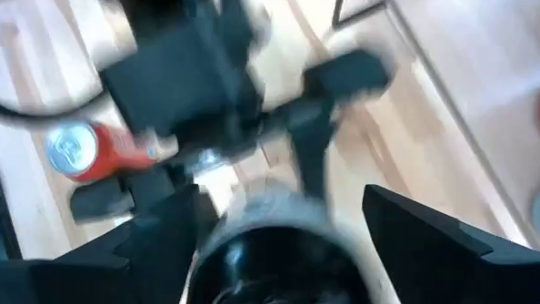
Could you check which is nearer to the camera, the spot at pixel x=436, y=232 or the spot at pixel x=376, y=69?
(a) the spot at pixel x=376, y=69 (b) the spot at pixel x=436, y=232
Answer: b
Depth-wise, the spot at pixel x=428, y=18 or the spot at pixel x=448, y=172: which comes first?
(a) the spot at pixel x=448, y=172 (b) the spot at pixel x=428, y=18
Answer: b
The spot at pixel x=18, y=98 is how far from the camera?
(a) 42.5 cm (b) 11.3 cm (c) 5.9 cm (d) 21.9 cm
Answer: a
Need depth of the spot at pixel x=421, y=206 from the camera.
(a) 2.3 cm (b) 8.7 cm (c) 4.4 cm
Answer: b
